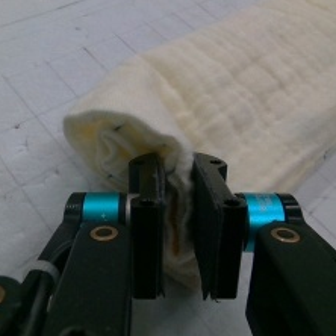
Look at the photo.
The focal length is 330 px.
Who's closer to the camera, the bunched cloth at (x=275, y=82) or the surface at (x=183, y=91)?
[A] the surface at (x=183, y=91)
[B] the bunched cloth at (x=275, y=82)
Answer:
A
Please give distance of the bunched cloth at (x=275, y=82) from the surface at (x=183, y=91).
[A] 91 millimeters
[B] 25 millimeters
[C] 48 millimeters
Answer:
C
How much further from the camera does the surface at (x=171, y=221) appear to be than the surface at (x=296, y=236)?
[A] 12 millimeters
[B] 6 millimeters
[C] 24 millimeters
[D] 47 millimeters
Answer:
C
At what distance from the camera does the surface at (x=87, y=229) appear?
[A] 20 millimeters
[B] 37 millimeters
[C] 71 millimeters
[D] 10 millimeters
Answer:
C
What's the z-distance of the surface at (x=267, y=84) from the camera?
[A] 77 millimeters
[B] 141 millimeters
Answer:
B
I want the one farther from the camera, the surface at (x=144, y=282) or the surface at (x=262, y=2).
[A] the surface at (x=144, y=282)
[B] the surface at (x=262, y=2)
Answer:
B
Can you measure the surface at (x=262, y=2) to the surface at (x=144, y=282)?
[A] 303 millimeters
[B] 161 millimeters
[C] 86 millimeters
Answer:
B
